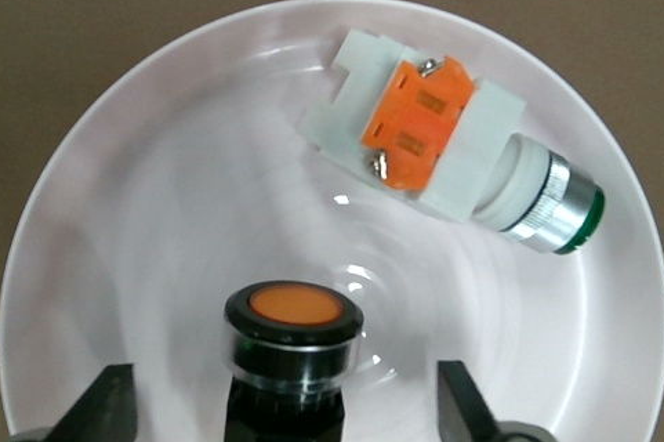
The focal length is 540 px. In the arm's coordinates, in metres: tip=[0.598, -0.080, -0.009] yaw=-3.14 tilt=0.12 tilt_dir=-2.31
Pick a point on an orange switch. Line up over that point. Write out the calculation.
Orange switch: at (287, 379)
Where the gripper would land: (285, 374)
Gap right in the picture ≈ 0.000 m
Gap up in the picture ≈ 0.016 m
Picture right, in the arm's axes = (cos(yaw), sin(yaw)) = (cos(-3.14), sin(-3.14)) = (-1.000, -0.002)
Picture up, in the arm's axes = (-sin(yaw), cos(yaw)) = (0.002, -1.000)
Move = gap right × picture right + gap up × picture up = 0.000 × (-1.000, -0.002) + 0.016 × (0.002, -1.000) = (0.000, -0.016) m
New position = tip + move = (0.598, -0.080) + (0.000, -0.016) = (0.598, -0.096) m
Distance to move = √(0.000² + (-0.016)²) = 0.016 m
Lined up before the move (within 0.02 m)? 0.016 < 0.02, so yes
